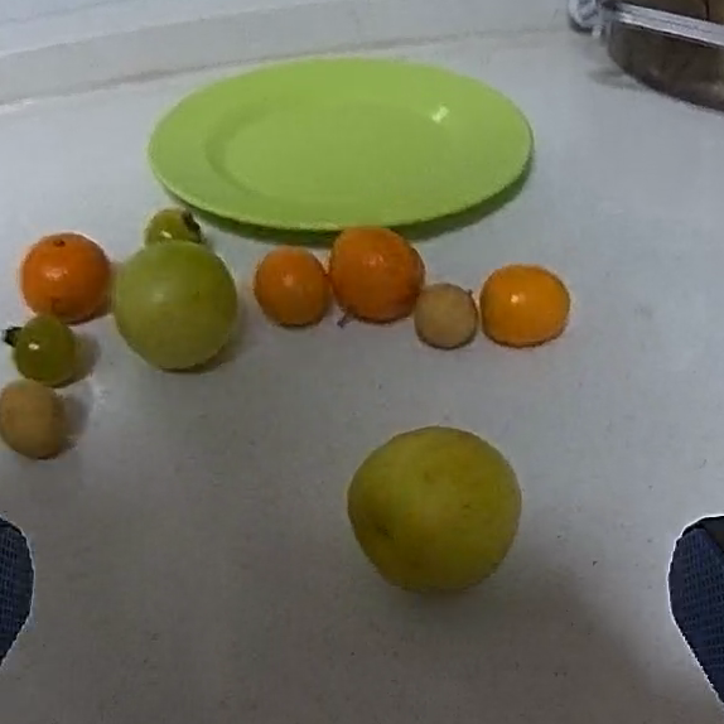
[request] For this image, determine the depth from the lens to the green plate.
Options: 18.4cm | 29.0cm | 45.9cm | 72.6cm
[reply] 45.9cm
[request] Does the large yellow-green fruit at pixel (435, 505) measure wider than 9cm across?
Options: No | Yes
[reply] No
